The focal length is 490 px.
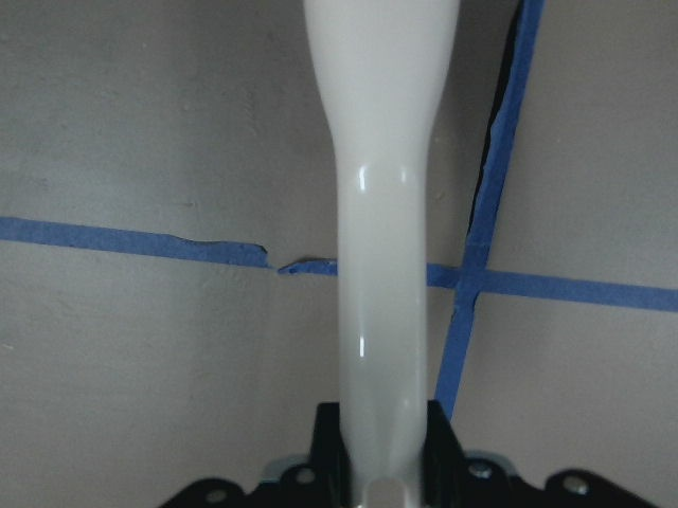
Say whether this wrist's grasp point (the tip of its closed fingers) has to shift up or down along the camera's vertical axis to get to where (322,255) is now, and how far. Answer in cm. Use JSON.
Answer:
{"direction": "up", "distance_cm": 5.8}

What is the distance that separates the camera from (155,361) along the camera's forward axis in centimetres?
21.9

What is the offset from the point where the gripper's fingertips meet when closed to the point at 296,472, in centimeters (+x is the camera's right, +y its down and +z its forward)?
(-2.2, -0.8, -4.7)

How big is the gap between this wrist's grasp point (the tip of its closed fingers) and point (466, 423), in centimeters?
8.2

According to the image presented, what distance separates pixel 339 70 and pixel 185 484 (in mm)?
214

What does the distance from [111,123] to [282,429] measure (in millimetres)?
150

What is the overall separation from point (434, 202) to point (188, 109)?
98mm

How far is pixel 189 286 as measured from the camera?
205mm

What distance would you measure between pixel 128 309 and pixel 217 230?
0.180ft

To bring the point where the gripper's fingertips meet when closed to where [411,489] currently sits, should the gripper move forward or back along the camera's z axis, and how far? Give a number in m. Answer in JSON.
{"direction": "back", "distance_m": 0.024}

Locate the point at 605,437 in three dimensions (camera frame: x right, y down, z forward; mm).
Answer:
(122, 84, 226)

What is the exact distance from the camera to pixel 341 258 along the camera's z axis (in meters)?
0.136

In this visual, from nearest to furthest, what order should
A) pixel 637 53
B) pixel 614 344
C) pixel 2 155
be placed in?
pixel 637 53 < pixel 2 155 < pixel 614 344

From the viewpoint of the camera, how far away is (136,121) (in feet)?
0.599

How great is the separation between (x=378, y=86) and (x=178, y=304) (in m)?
0.132

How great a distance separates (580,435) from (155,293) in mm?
201

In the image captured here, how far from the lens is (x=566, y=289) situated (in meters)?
0.201

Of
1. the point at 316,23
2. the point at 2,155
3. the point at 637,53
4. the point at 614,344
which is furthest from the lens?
the point at 614,344

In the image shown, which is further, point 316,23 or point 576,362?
point 576,362

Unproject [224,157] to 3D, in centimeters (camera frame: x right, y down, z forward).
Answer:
(-4.4, -3.7, 18.6)

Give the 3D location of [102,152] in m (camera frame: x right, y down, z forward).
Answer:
(-0.091, -0.039, 0.187)

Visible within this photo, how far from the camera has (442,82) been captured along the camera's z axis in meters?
0.130

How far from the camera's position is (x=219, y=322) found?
0.692 ft

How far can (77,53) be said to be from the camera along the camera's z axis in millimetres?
175

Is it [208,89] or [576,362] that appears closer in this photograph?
[208,89]

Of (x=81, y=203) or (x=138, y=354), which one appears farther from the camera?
(x=138, y=354)

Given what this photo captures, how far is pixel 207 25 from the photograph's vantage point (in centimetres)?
17.0
